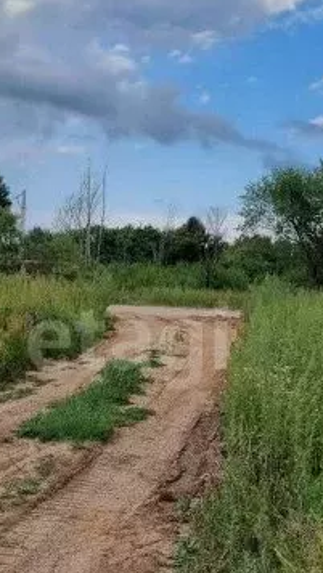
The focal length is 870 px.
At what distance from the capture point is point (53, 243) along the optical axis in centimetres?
2652

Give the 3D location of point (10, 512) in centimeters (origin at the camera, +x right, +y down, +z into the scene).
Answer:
(-91, 136, 511)

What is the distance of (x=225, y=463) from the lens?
5.82 metres

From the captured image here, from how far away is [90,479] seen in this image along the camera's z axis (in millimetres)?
5943

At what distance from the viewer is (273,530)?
4.58 metres

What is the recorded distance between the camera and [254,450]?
5.75 meters

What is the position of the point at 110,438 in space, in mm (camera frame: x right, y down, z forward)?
(-424, 1260, 7064)

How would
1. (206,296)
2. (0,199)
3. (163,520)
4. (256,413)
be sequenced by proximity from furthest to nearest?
(0,199) > (206,296) > (256,413) > (163,520)

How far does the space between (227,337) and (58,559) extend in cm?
972

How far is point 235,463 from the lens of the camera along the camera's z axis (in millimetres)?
5446

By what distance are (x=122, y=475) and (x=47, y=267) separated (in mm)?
17061

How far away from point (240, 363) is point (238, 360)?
0.38 m

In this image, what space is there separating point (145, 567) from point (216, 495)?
0.94 metres

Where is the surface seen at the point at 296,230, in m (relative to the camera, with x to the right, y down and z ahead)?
(5.56, -2.29, 36.25)

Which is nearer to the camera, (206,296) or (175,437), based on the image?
(175,437)

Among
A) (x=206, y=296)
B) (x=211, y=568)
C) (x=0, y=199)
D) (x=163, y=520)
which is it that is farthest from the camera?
(x=0, y=199)

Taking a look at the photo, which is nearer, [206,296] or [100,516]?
[100,516]

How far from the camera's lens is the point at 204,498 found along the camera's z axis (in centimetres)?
538

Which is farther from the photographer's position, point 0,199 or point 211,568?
point 0,199

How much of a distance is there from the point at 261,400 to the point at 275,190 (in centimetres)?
3003

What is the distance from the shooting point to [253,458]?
5708 millimetres

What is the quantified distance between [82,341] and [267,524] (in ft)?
25.4

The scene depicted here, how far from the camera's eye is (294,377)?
23.7 ft
